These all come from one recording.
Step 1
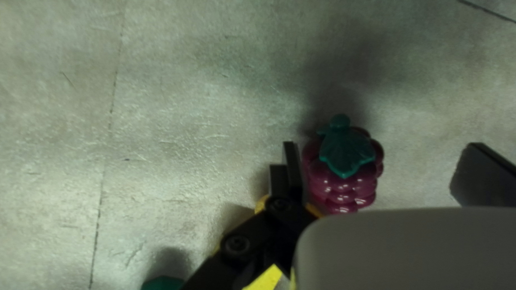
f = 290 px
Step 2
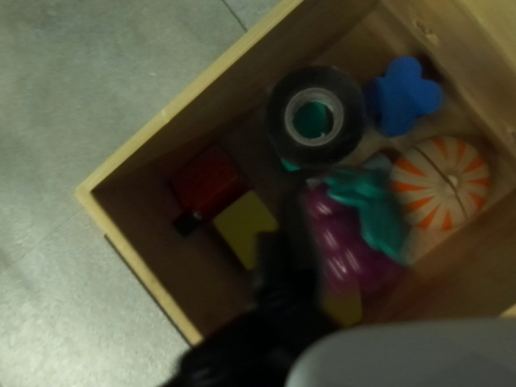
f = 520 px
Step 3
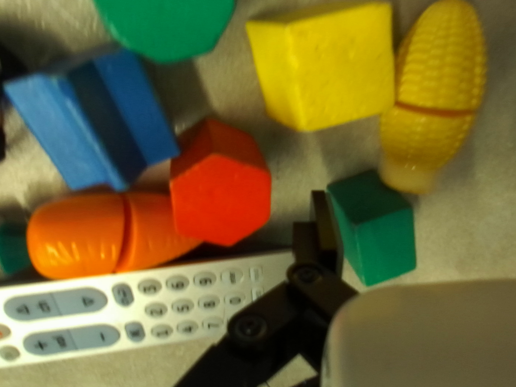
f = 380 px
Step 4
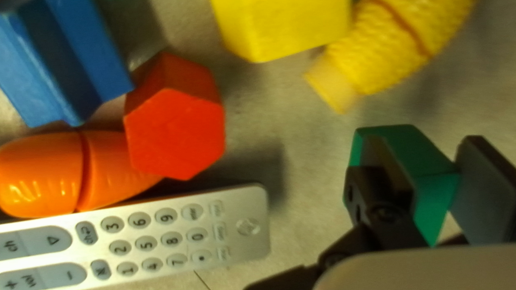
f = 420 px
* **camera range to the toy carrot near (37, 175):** 15.9 cm
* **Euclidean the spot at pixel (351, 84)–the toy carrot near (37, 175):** 12.8 cm
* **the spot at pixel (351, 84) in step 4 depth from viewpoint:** 17.2 cm
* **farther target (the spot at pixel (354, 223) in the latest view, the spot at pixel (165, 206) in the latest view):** The spot at pixel (165, 206) in the latest view
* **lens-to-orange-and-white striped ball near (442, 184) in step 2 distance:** 31.3 cm
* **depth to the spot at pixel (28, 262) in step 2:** 37.9 cm
